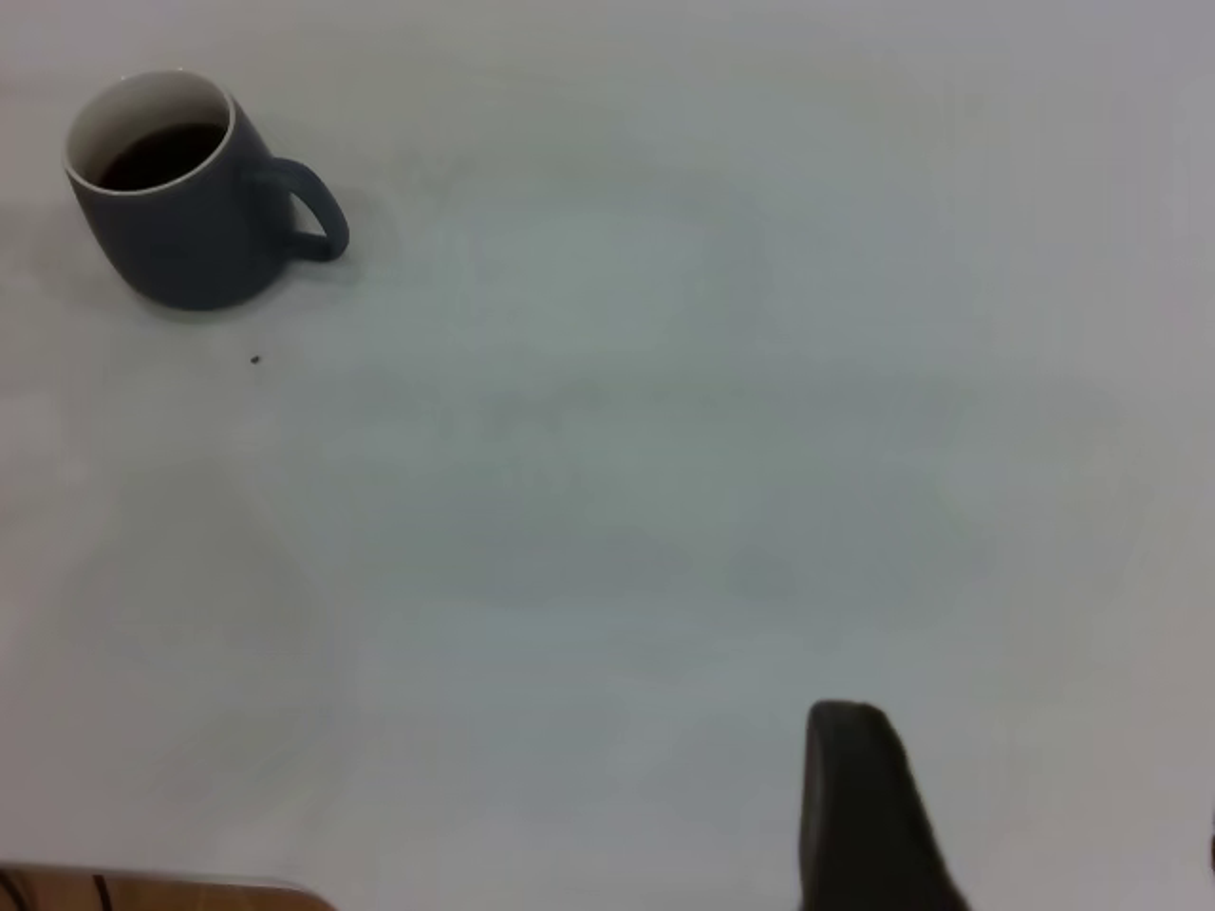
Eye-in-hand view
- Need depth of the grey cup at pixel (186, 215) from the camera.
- around 53.5 cm
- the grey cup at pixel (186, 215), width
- around 9.1 cm
